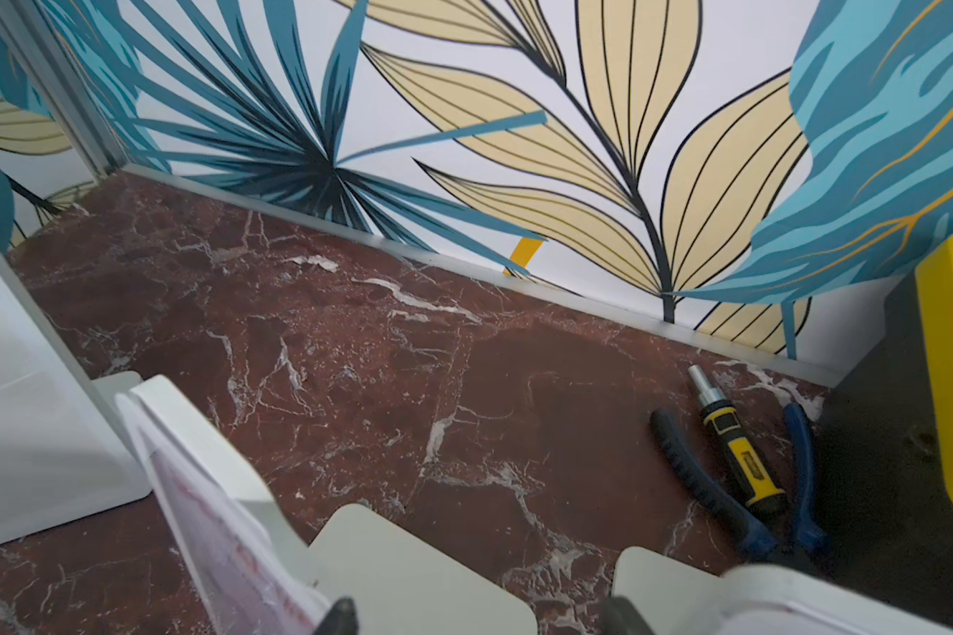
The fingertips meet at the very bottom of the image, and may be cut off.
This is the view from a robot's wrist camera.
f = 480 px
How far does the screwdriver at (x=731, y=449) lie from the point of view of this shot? 349 millimetres
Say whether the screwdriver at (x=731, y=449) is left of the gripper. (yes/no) no
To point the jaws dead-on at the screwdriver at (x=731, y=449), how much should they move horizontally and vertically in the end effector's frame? 181 millimetres right, then 130 millimetres down
